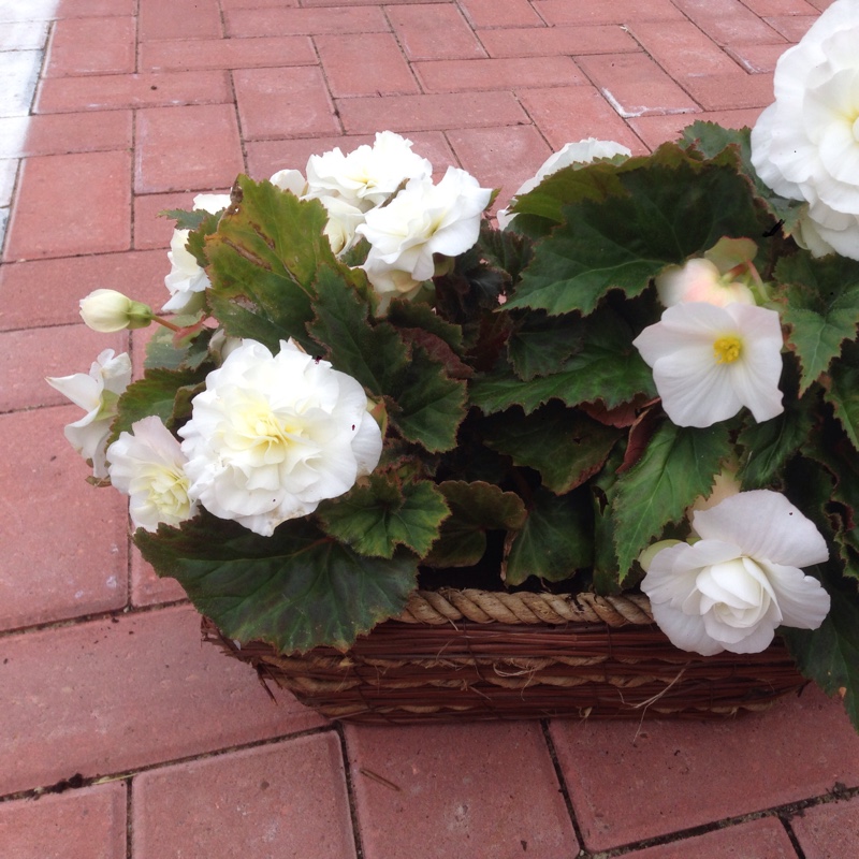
Depth estimate for the green begonia leaf at pixel x=280, y=582, please.
A. 32.7 cm B. 71.2 cm
B.
Give me the range from the camera to the white begonia flower at pixel x=276, y=436.
A. 40.4 cm B. 63.4 cm
B.
How far is the green begonia leaf at pixel x=280, y=582 to the wicker basket planter at pixel x=521, y=666?
A. 15.9 cm B. 10.6 cm
A.
